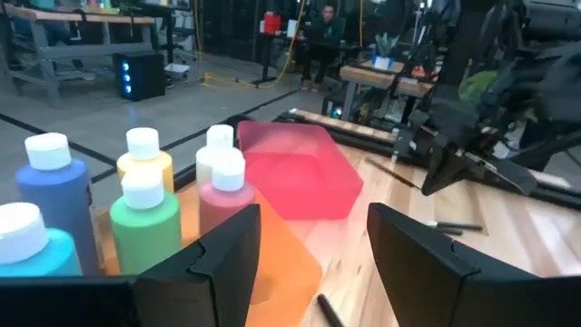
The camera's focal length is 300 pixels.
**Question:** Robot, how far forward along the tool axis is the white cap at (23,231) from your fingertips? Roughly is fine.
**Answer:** 0.04 meters

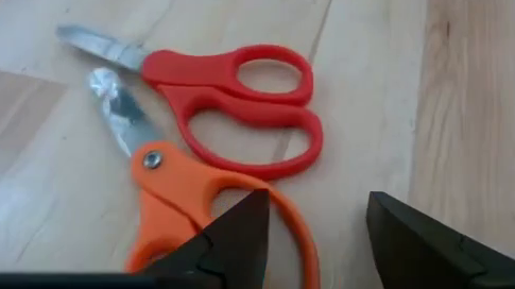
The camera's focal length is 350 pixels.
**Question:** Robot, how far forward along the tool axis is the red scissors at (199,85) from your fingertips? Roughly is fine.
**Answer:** 0.04 meters

